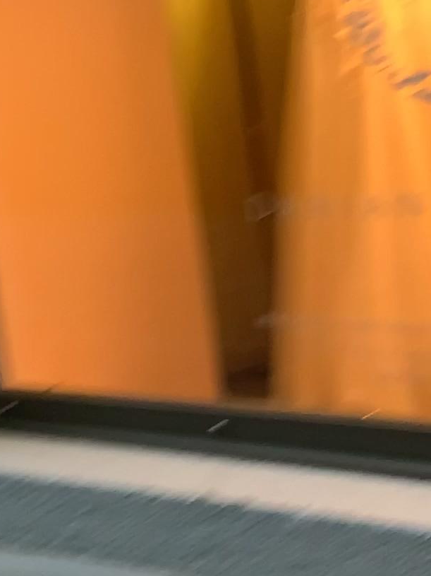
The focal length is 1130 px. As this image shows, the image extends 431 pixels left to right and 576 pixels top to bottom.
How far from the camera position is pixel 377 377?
197 centimetres

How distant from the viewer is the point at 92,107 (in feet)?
9.03

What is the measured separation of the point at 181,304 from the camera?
3.14 m

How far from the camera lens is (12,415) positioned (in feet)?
7.98

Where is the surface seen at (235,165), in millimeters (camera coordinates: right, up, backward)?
(64, 400, -3697)

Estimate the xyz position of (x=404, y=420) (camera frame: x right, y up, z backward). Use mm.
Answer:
(323, -225, -1954)

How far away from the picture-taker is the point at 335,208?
269 cm

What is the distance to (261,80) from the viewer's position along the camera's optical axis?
3.73 metres

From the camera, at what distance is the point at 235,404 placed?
7.37ft

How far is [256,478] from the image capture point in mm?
1987

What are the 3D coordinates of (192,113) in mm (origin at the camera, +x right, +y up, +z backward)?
(-74, 560, -3599)

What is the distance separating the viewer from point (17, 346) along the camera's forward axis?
102 inches
